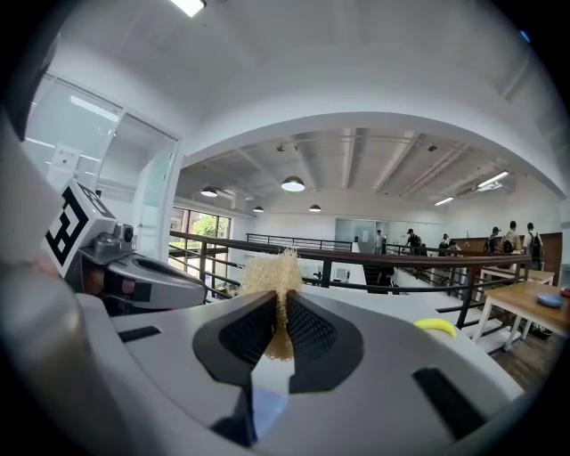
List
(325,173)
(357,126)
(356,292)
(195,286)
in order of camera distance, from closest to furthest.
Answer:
1. (195,286)
2. (356,292)
3. (357,126)
4. (325,173)

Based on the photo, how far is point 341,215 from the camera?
5.798 metres

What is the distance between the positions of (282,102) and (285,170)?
12.217 feet

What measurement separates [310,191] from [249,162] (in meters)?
3.190

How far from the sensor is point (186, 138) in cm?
155.1

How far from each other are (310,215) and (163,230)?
5.518m

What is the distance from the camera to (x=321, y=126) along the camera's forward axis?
1110mm

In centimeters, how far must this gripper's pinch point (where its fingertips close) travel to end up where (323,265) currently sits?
90.8

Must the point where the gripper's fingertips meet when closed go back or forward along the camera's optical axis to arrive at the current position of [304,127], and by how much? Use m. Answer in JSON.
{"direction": "forward", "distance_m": 1.059}

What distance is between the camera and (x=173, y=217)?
4416 mm

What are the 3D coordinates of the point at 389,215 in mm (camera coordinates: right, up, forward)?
(4644, 425, 5101)

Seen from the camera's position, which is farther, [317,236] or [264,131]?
[317,236]

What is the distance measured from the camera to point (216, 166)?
4.348 metres

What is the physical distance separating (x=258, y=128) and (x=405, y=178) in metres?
5.435

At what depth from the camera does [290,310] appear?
0.314 feet

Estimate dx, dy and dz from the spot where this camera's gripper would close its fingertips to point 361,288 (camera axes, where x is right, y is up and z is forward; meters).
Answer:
(0.528, -0.386, 0.697)

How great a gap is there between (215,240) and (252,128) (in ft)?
4.188

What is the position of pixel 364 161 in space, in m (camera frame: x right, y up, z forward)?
(2.598, 2.069, 3.794)

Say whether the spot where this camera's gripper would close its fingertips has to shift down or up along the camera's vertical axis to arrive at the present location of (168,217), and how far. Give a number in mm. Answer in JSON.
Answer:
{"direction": "up", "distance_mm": 148}

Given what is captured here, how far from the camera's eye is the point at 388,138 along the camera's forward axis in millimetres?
2429

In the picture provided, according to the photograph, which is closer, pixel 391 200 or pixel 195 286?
pixel 195 286

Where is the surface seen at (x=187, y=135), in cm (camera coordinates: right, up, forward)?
(-149.6, 135.7, 155.1)

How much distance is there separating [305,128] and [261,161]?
3.451m

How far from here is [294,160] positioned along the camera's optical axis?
4156 millimetres

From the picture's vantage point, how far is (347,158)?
3758 millimetres

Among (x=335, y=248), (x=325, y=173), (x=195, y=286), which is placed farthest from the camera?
(x=335, y=248)

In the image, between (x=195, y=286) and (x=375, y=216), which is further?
(x=375, y=216)
